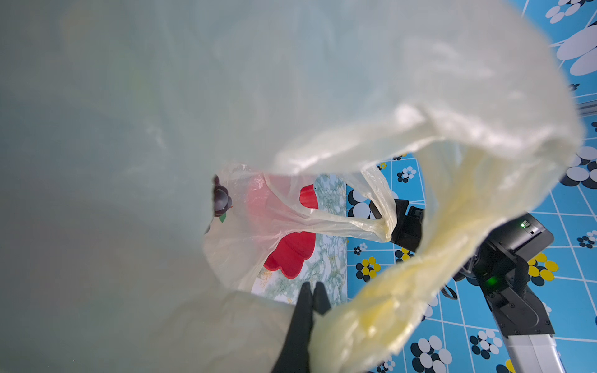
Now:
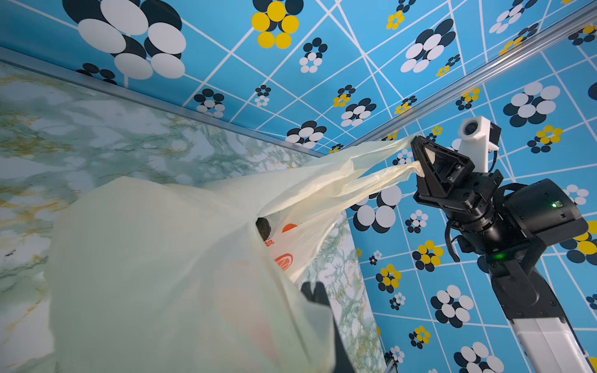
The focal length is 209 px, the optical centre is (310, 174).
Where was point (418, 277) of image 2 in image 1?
hidden
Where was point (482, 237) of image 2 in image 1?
moved
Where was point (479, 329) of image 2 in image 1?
[438, 325]
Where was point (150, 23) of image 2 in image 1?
out of view
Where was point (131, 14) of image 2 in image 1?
out of view
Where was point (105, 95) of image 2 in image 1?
out of view
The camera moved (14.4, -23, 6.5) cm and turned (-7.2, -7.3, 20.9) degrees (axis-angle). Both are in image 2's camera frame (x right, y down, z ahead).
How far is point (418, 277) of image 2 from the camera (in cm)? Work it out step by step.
Match in image 1: hidden, so can't triangulate
Depth by eye ≈ 71.0 cm
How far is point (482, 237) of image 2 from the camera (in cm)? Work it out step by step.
Match in image 1: it moved, so can't triangulate
Depth by eye ≈ 31.0 cm
